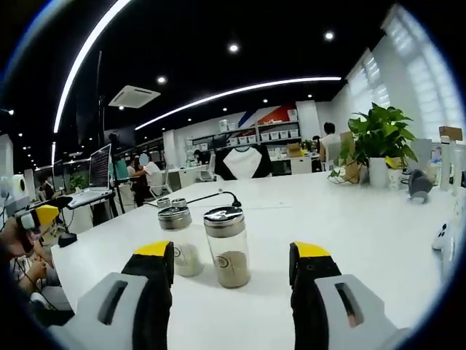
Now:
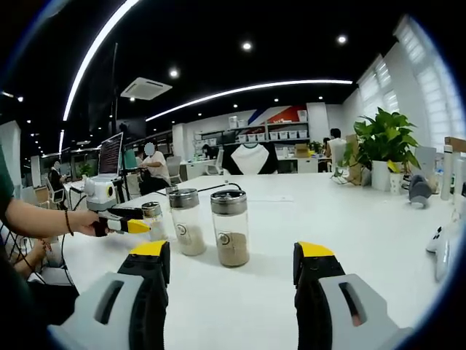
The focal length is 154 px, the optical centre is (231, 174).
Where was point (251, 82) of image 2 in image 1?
[240, 84]
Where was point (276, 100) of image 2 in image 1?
[265, 101]
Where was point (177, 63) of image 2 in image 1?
[165, 70]
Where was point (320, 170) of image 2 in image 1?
[313, 168]
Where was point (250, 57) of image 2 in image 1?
[238, 58]
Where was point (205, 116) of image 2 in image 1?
[195, 121]
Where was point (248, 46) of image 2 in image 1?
[235, 48]
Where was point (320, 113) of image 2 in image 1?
[309, 111]
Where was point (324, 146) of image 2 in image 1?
[316, 144]
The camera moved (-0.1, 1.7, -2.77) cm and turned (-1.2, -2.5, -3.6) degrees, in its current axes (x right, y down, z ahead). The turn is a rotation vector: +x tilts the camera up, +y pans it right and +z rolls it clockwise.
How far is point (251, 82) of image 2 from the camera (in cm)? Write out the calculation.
Match in image 1: (240, 84)
Lens distortion: too large to triangulate
Estimated depth ≈ 351.1 cm
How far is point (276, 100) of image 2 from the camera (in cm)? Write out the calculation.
Match in image 1: (265, 101)
Lens distortion: too large to triangulate
Estimated depth ≈ 469.7 cm
